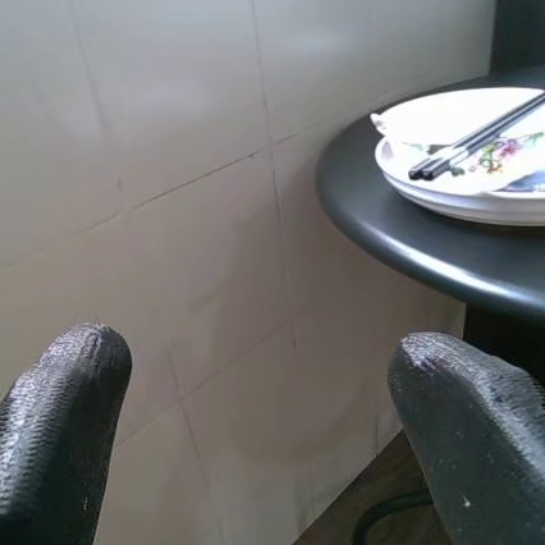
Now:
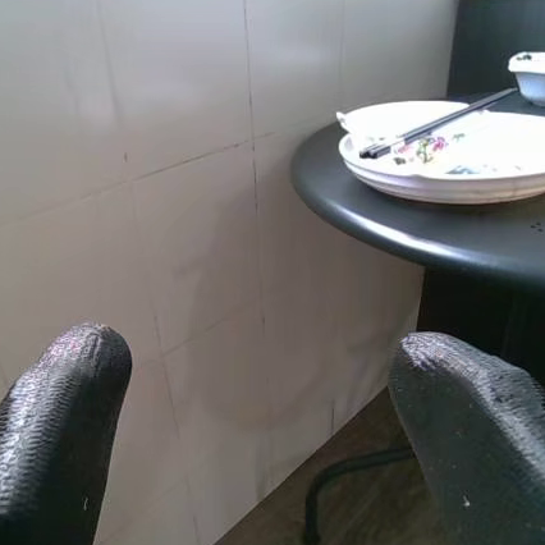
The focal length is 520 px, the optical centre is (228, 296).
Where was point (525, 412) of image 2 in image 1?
on the gripper
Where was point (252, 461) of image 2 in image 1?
[291, 495]
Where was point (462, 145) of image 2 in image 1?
[541, 146]
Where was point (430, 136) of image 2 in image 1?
[498, 139]
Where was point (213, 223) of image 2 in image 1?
[229, 246]
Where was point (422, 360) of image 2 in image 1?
on the gripper
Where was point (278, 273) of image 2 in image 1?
[308, 292]
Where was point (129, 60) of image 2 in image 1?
[114, 69]
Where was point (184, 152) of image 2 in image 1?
[190, 170]
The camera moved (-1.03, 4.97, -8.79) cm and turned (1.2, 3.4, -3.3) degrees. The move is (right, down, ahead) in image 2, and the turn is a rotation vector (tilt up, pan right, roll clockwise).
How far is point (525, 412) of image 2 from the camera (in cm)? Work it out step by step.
Match in image 1: it moves with the camera, so can't triangulate
Estimated depth ≈ 6.7 cm
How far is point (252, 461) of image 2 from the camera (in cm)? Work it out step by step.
Match in image 1: (291, 495)
Lens distortion: small
Corrected for the turn = (291, 495) rotated by (-1.2, -3.4, 3.3) degrees = (248, 509)
Shift in y = 509 - 461 = 48 px
Pixels from centre = 509 - 296 = 213 px
Depth = (focal length * move down - pixels from centre * move ahead) / shift = (520 * 4.97 - 213 * (-8.79)) / 48 = (2584.4 - (-1872.27)) / 48 = 4456.67 / 48 = 92.8 cm
